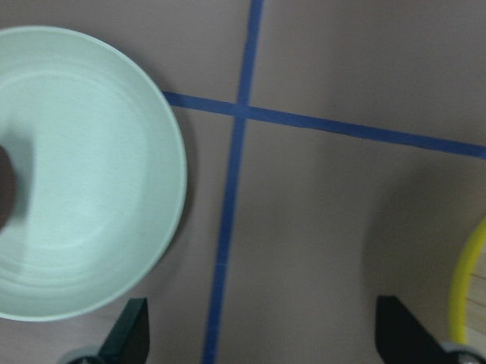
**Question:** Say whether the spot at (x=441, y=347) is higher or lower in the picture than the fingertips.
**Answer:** lower

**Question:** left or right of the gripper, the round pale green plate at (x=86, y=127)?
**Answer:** left

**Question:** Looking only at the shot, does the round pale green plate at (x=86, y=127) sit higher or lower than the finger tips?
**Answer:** higher

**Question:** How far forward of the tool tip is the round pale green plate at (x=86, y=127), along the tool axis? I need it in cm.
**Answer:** 12.1

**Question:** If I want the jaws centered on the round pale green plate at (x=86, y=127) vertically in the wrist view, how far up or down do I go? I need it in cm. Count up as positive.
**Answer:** +7.8

